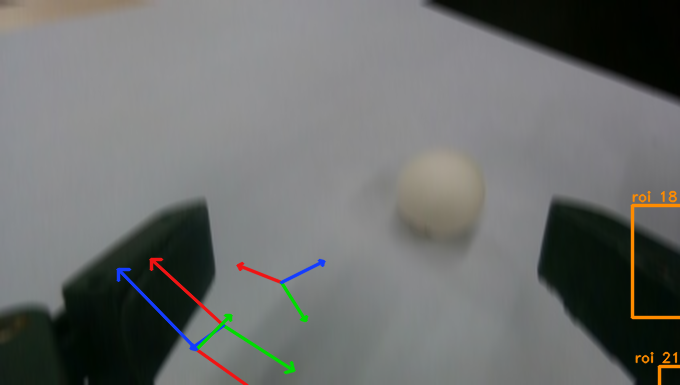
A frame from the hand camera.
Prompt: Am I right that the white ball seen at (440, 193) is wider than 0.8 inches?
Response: Yes

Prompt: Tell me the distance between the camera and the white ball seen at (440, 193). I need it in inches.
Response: 5.8

